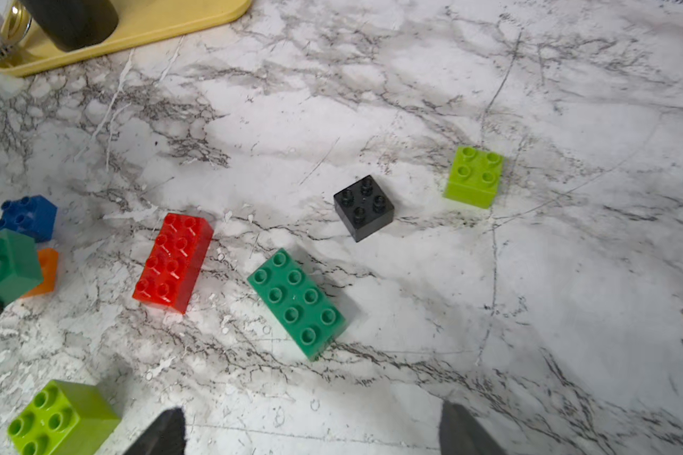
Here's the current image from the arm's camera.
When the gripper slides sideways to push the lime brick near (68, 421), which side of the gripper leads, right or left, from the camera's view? left
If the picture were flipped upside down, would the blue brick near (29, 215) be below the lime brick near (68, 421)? yes
